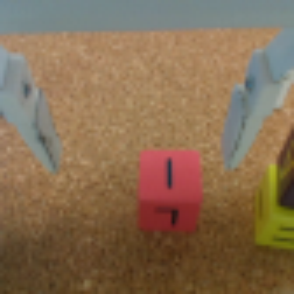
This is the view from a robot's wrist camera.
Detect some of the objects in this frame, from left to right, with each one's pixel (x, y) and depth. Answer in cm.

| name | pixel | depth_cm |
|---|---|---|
| red cube | [169, 180] | 20.1 |
| yellow block | [274, 222] | 19.1 |

